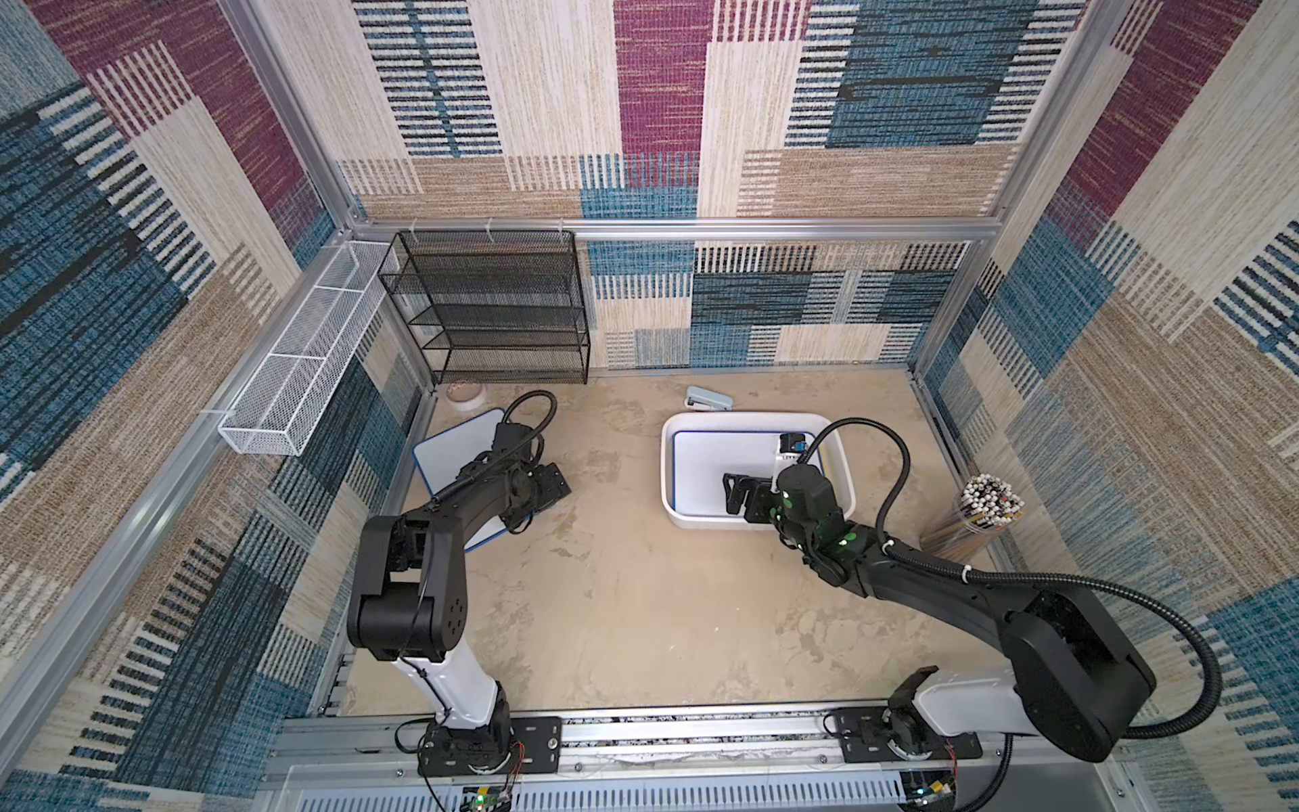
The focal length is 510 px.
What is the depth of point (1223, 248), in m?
0.591
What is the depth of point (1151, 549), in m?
0.692
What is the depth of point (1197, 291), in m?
0.621
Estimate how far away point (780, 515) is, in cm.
74.6
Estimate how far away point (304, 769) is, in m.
0.738
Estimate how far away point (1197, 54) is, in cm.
61.8
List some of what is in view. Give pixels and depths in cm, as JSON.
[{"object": "cup of pencils", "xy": [984, 505], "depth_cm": 78.9}, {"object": "tape roll", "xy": [461, 394], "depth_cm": 119.2}, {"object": "white wire mesh basket", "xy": [277, 409], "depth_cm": 71.6}, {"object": "aluminium front rail", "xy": [663, 747], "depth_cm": 75.8}, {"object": "black wire mesh shelf", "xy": [482, 306], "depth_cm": 111.8}]
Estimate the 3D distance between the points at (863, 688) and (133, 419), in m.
1.022
